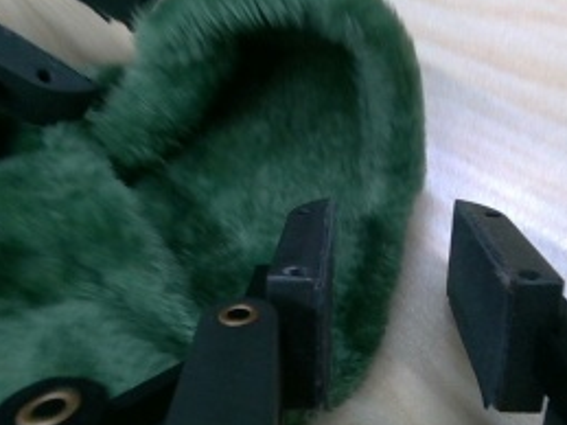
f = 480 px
Prompt: What's the camera's distance to the garment at (211, 180) (centimeters)? Format: JSON
Response: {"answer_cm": 12.7}

Prompt: i need the depth for the surface at (110, 130)
Answer in centimeters. Format: JSON
Response: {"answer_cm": 12.7}

Prompt: distance camera the surface at (559, 235)
Answer in centimeters. Format: JSON
Response: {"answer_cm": 11.3}

Prompt: Estimate the distance from the camera to the surface at (136, 259). Answer in centimeters. Format: JSON
Response: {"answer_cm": 11.1}

Prompt: What distance is there between the surface at (355, 366) and the garment at (211, 180) (centimeters)? Format: JSON
Response: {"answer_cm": 5.9}

